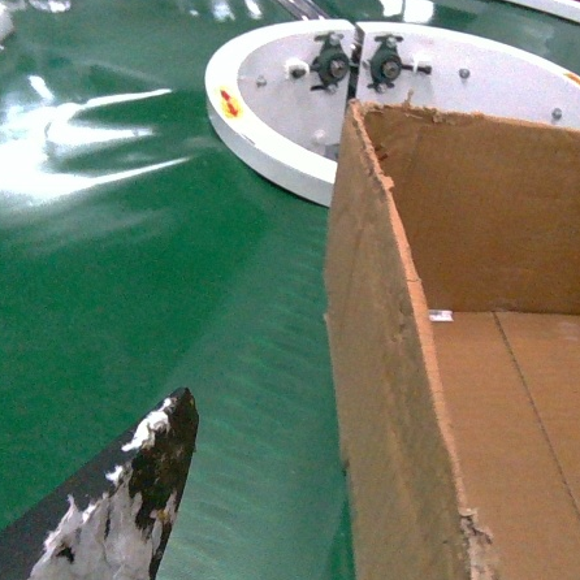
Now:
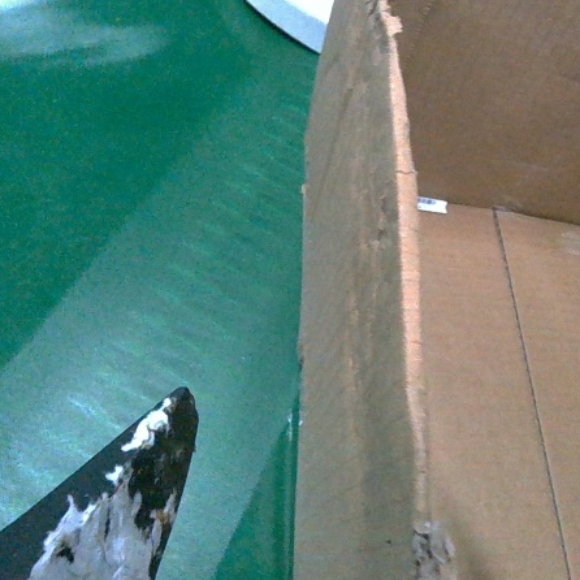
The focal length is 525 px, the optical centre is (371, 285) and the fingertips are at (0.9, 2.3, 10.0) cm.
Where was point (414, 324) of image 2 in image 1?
[436, 380]
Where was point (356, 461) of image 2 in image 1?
[411, 506]
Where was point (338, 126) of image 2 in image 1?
[354, 258]
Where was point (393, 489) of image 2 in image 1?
[441, 501]
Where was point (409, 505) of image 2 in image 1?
[453, 502]
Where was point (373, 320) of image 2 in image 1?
[406, 392]
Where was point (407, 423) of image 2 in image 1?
[443, 447]
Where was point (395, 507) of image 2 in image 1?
[445, 514]
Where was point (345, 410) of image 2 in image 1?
[394, 474]
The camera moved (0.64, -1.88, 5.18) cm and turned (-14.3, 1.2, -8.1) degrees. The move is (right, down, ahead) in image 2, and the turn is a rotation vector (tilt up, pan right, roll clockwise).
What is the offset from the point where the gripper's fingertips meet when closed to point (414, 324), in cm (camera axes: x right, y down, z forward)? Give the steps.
Match in image 1: (436, 380)
Lens distortion: small
Without the rotation = (436, 380) rotated by (14.3, -1.2, 8.1) degrees = (419, 256)
Shift in y = 256 − 324 = -68 px
Pixels from centre = 256 − 285 = -29 px
Depth = (focal length × move down − pixels from centre × move ahead) ÷ shift = (525 × (-1.88) − (-29) × 5.18) ÷ (-68) = (-987 − (-150.22)) ÷ (-68) = -836.78 ÷ (-68) = 12.3 cm
Right of the camera = (x − centre x) × depth ÷ focal length = (414 − 371) × 12.3 ÷ 525 = 1.0 cm
Down from the camera = (y − centre y) × depth ÷ focal length = (324 − 285) × 12.3 ÷ 525 = 0.9 cm
Offset = (right, down, depth) − fingertips = (1.0, 0.9, 12.3) − (0.9, 2.3, 10.0) = (0.1, -1.4, 2.3) cm
Would the fingertips close on that exact spot? no
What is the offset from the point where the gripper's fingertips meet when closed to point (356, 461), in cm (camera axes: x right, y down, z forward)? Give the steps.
Match in image 1: (411, 506)
Lens distortion: small
Without the rotation = (411, 506) rotated by (14.3, -1.2, 8.1) degrees = (377, 366)
Shift in y = 366 − 461 = -95 px
Pixels from centre = 366 − 285 = 81 px
Depth = (focal length × move down − pixels from centre × move ahead) ÷ shift = (525 × (-1.88) − 81 × 5.18) ÷ (-95) = (-987 − 419.58) ÷ (-95) = -1406.58 ÷ (-95) = 14.8 cm
Right of the camera = (x − centre x) × depth ÷ focal length = (356 − 371) × 14.8 ÷ 525 = -0.4 cm
Down from the camera = (y − centre y) × depth ÷ focal length = (461 − 285) × 14.8 ÷ 525 = 5.0 cm
Offset = (right, down, depth) − fingertips = (-0.4, 5.0, 14.8) − (0.9, 2.3, 10.0) = (-1.3, 2.7, 4.8) cm
Would the fingertips close on that exact spot? no
